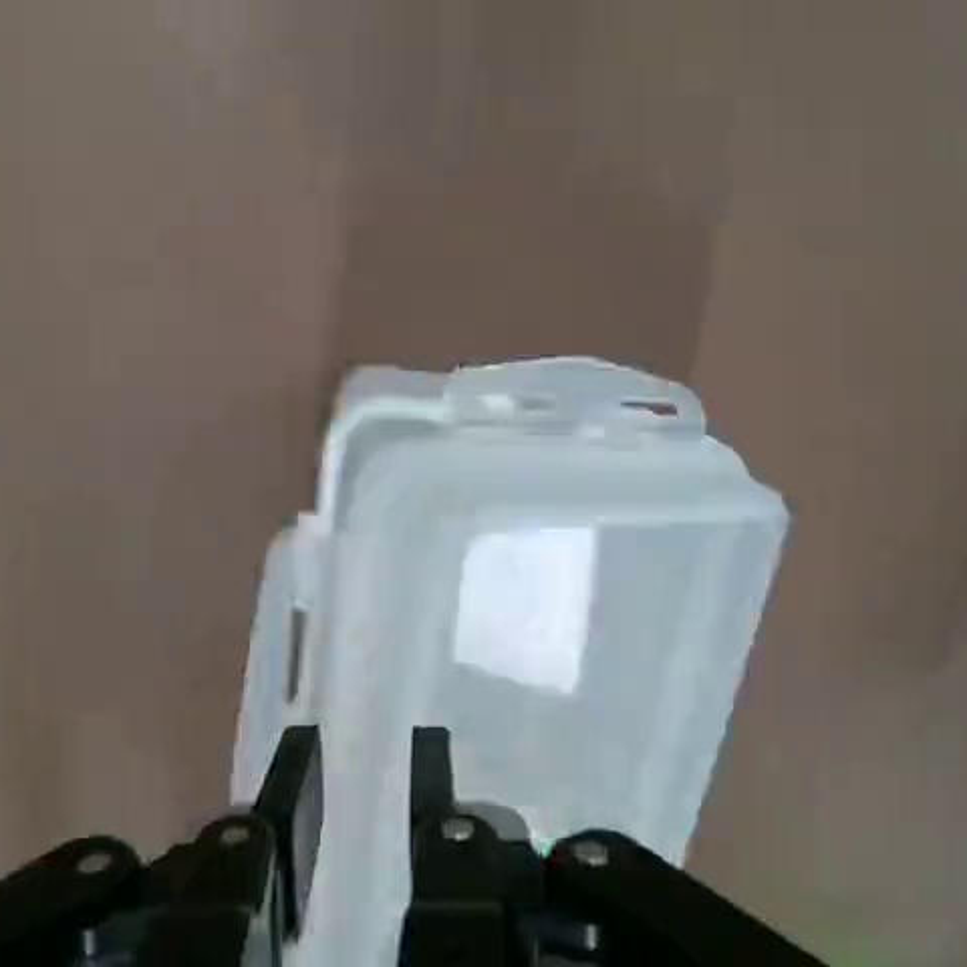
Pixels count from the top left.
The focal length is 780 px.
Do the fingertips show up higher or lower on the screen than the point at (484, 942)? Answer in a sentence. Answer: In the 2D image, the fingertips appear higher than the point at (484, 942).
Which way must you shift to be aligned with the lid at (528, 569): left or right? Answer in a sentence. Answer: The lid is positioned to the gripper's right.
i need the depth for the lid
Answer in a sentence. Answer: The distance from the camera to the lid is 37.8 cm.
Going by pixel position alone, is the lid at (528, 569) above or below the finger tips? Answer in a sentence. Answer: In the picture, the lid at (528, 569) is above the finger tips.
